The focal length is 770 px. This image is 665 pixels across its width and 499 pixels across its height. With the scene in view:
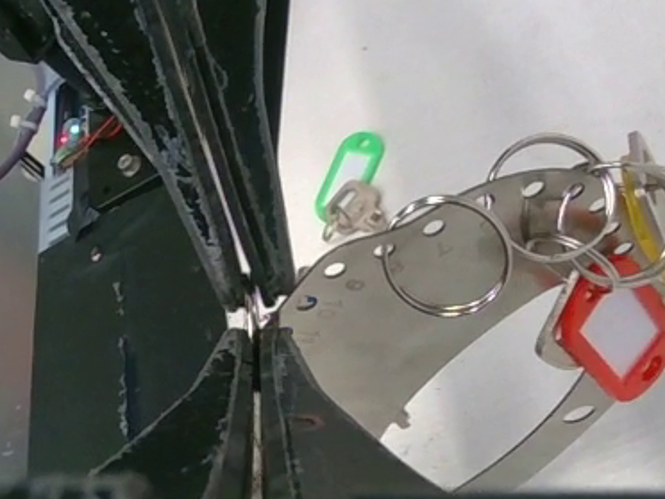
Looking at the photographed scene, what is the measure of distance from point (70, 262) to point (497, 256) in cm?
34.4

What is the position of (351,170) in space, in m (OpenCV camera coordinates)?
(0.008, -0.037, 0.366)

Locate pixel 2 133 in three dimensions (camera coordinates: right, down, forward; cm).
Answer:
(-24.2, -8.5, 54.5)

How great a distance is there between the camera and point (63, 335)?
0.413m

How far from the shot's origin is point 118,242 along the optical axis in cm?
42.5

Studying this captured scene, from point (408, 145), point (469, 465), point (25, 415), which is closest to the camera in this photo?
point (469, 465)

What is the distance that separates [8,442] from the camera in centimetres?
39.5

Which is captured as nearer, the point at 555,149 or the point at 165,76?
the point at 165,76

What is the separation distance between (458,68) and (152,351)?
0.200 metres

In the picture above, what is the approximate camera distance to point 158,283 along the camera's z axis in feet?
1.299

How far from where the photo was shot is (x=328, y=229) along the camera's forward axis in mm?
355

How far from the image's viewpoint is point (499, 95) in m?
0.349

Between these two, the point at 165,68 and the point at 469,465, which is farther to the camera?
the point at 469,465

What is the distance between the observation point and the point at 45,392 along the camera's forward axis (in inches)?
15.68

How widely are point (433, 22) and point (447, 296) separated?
26.9cm

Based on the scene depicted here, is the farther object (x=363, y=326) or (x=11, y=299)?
(x=11, y=299)

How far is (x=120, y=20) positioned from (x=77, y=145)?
1.266ft

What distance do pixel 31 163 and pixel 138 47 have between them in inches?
16.64

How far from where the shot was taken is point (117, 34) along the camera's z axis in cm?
11.9

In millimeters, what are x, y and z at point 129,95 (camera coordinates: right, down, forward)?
(-33, -25, 123)

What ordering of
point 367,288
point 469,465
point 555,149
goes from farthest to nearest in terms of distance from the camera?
1. point 555,149
2. point 469,465
3. point 367,288

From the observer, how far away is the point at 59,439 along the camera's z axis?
378 mm

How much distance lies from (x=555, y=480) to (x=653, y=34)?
7.28 inches
